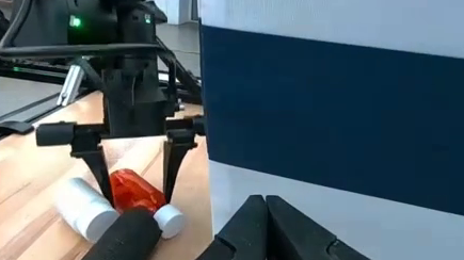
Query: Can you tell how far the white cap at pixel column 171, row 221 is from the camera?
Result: 13.2 inches
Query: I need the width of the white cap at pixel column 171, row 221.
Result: 1.0 inches
